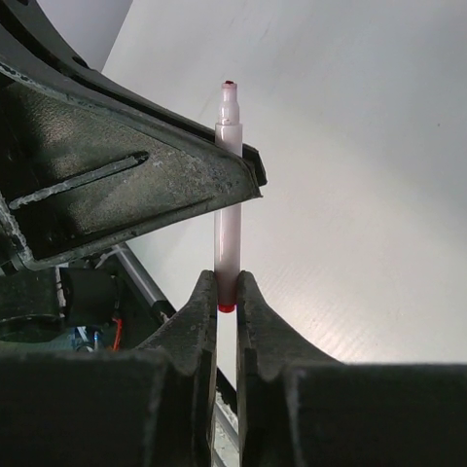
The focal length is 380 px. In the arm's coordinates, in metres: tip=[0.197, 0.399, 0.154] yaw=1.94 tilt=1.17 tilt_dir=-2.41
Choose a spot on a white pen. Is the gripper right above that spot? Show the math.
White pen: pixel (229, 138)
Spot straight below the gripper: (364, 280)
Gap right in the image ≈ 0.022 m (as if seen from straight overhead; perspective puts the point's pixel left of the landing spot)
Gap up in the image ≈ 0.043 m
Image right, in the arm's axes = (cos(yaw), sin(yaw)) = (cos(1.94), sin(1.94)) = (-0.361, 0.933)
Image up, in the arm's axes = (-sin(yaw), cos(yaw)) = (-0.933, -0.361)
Move = gap right · image right + gap up · image up = 0.022 · (-0.361, 0.933) + 0.043 · (-0.933, -0.361) = (-0.048, 0.005) m
Target = tip + move = (0.197, 0.399) + (-0.048, 0.005) = (0.149, 0.404) m
Length of the move = √((-0.048)² + 0.005²) = 0.048 m
Lined up (within 0.02 m)? 0.048 ≥ 0.02, so no
